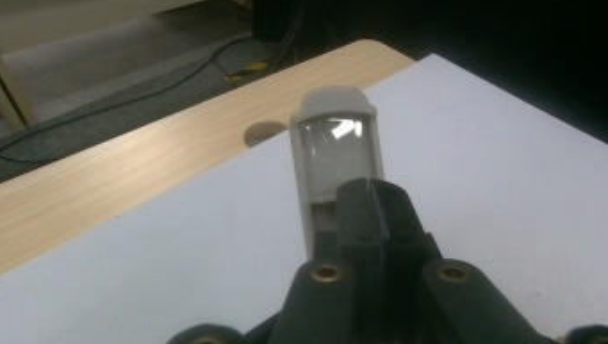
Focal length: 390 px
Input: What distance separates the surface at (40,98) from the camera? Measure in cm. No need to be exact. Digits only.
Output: 145
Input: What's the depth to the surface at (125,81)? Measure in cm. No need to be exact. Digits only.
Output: 157
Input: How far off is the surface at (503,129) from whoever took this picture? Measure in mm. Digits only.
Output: 386
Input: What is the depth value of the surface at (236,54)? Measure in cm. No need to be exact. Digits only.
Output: 177
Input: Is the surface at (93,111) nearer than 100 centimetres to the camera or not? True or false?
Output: False.
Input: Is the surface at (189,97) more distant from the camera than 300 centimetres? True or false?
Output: False.
